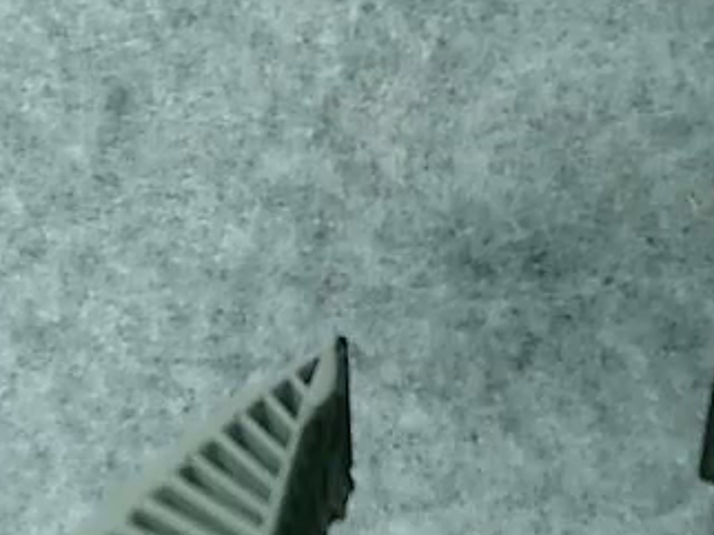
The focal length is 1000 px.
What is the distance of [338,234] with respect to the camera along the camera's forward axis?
16.0cm

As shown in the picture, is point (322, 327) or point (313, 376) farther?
point (322, 327)

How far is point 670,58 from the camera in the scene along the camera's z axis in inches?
6.03

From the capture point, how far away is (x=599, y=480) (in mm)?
161

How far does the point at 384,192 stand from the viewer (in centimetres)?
15.9

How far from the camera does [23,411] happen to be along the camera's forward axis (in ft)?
0.550

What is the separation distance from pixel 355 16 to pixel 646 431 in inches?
3.19

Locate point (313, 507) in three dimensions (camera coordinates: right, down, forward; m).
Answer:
(-0.004, 0.025, 0.107)

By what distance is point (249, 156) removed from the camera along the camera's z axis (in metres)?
0.160

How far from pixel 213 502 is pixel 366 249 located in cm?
6.8

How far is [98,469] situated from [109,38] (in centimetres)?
6.8

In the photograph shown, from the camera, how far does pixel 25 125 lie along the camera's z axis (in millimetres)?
163

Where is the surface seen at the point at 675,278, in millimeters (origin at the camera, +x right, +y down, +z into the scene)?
(51, 2, 157)

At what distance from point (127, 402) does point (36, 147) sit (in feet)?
0.140

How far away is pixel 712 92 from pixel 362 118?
0.183 ft

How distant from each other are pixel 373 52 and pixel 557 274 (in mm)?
46

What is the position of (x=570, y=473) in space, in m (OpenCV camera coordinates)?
(0.035, 0.034, 0.161)

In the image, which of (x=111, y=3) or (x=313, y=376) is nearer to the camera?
(x=313, y=376)

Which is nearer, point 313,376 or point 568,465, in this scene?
point 313,376

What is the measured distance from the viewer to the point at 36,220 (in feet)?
0.541

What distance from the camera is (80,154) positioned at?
0.534 feet
